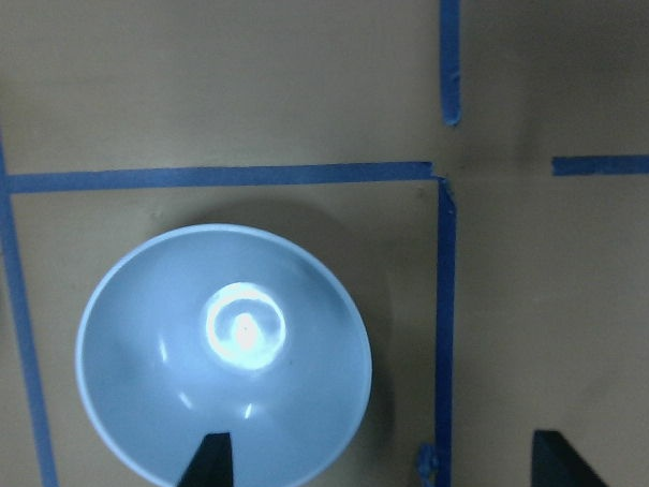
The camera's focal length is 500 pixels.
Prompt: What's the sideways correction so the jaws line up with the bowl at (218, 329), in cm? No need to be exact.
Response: left: 8

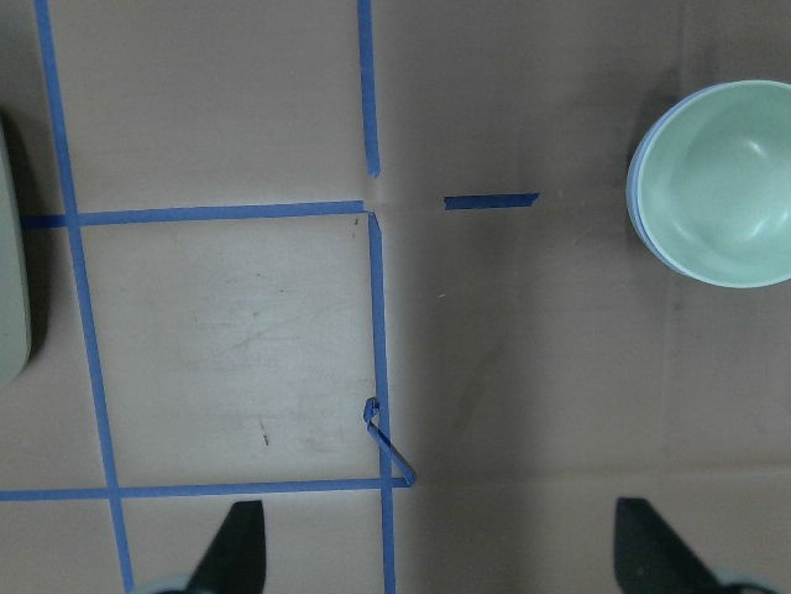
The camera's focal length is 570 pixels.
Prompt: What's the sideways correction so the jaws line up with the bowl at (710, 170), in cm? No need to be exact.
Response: right: 23

